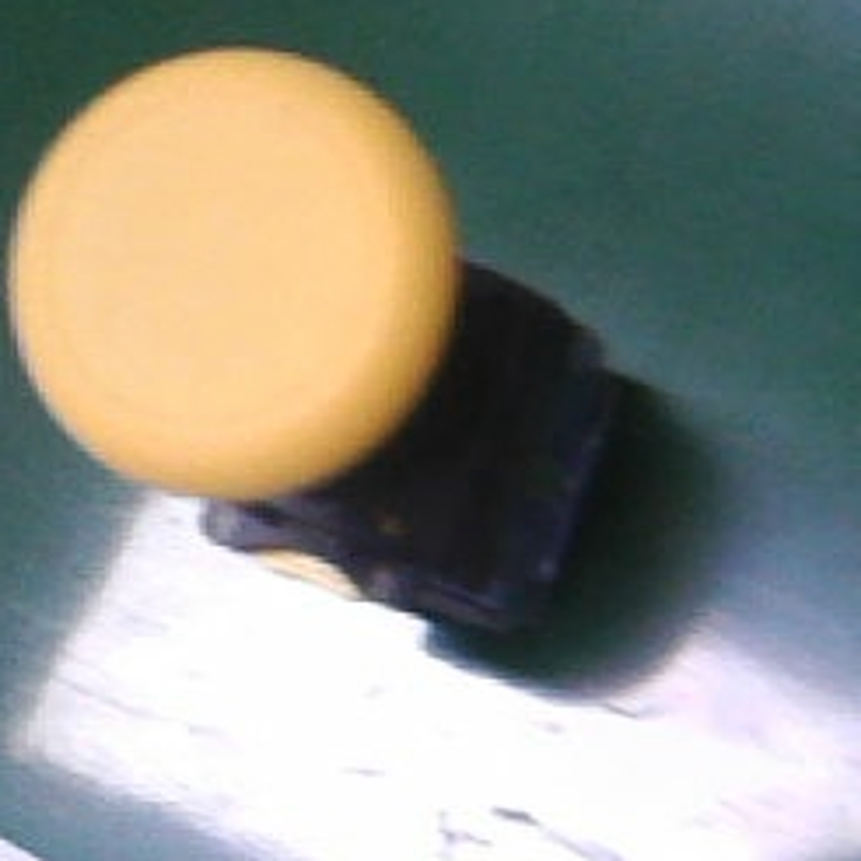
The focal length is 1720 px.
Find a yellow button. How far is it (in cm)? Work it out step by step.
Pixel: (229, 253)
Opposite edges: (172, 488), (295, 58)
Apparent span = √((295 − 172)² + (488 − 58)²) = 447 px
Real span ≈ 3.5 cm
Depth = focal length × real span / apparent span = 1720 × 3.5 / 447 = 13.5 cm
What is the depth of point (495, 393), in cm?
17.0
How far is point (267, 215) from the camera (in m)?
0.13
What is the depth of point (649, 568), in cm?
20.8
